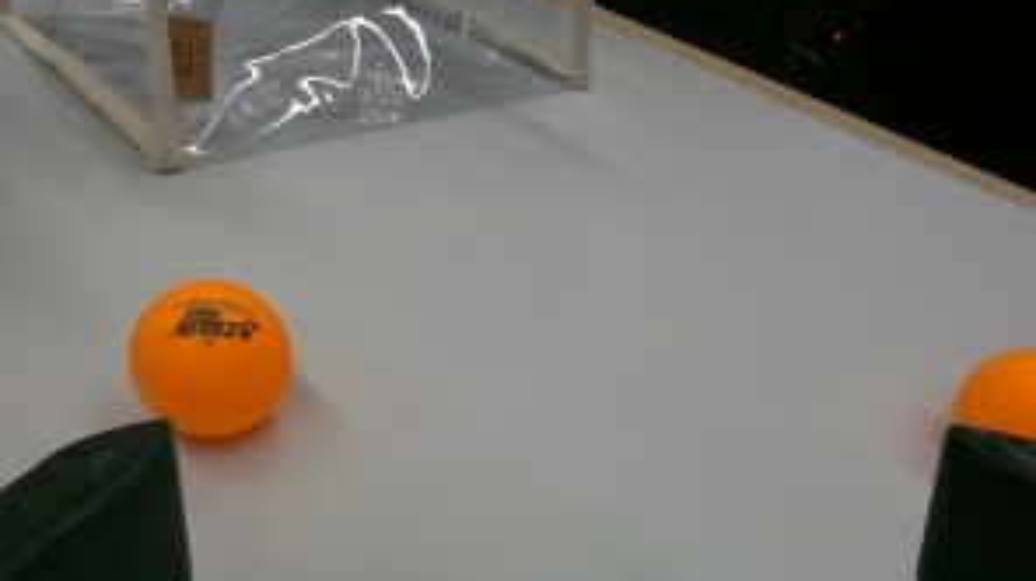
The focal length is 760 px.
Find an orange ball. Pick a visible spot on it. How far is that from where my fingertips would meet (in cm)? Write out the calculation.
Where the fingertips would meet: pixel (549, 445), depth: about 11.2 cm
Orange ball: pixel (208, 341), depth: about 17.8 cm
Ahead = object depth - fingertip depth = 17.8 - 11.2 = 6.6 cm
Right of the fingertips: about -7.4 cm
Down from the fingertips: about -2.1 cm
Straight-line distance = sqrt(ahead^2 + right^2 + down^2) = sqrt(6.6^2 + (-7.4)^2 + (-2.1)^2) = 10.1 cm
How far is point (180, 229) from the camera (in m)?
0.278
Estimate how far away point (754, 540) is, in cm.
20.3
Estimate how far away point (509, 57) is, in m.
0.460
